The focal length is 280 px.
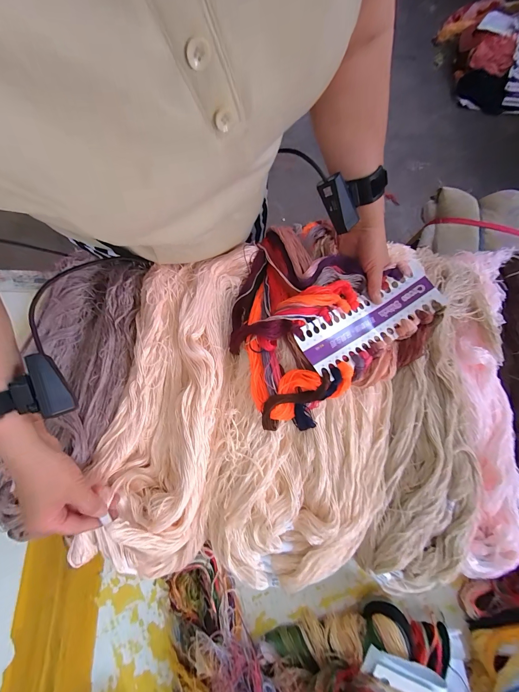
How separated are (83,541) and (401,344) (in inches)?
21.75

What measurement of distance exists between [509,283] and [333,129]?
41.1 cm

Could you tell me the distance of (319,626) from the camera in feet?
1.37

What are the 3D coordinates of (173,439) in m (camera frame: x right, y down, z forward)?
(-0.128, 0.139, 0.416)

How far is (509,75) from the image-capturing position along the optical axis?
125.3 cm

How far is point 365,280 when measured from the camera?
432 millimetres

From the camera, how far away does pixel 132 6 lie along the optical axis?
0.427ft

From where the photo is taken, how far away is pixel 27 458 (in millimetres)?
290

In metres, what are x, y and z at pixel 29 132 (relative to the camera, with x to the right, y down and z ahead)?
(-0.118, -0.110, 0.143)

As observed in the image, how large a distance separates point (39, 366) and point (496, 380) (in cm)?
64.3

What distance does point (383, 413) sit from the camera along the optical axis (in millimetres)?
415

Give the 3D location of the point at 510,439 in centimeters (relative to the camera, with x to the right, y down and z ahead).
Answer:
(39.7, 14.8, 44.3)

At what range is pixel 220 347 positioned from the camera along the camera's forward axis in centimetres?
43.7

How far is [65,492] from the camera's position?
31.1cm

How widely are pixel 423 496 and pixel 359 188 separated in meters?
0.43

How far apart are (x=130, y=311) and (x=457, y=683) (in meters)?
0.73

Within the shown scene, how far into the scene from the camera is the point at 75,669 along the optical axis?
418 mm

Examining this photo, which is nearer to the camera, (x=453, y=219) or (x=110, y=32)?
(x=110, y=32)

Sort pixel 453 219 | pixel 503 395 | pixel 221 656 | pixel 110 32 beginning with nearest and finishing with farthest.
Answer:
pixel 110 32, pixel 221 656, pixel 503 395, pixel 453 219

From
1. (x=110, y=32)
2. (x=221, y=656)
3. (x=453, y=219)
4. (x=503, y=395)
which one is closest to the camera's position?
(x=110, y=32)

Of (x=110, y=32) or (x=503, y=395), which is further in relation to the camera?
(x=503, y=395)

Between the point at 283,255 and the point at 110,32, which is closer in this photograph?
the point at 110,32

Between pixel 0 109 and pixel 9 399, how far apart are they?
26.1cm
